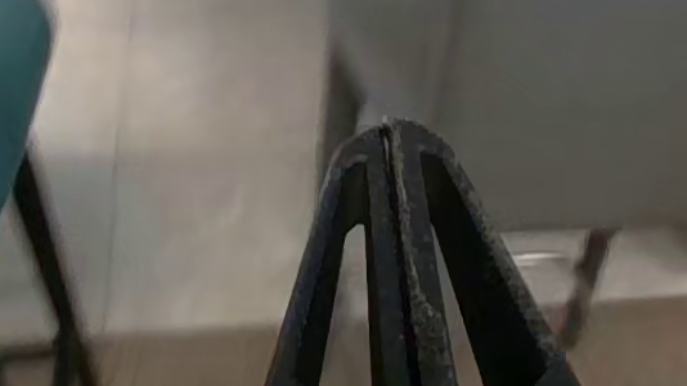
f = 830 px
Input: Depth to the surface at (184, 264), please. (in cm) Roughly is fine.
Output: 140
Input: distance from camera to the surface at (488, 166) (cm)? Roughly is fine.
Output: 56
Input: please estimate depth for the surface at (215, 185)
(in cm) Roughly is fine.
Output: 159
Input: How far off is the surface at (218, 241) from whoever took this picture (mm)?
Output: 1455
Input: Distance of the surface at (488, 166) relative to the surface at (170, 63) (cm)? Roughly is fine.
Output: 158
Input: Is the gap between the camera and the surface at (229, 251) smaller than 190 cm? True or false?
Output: True.
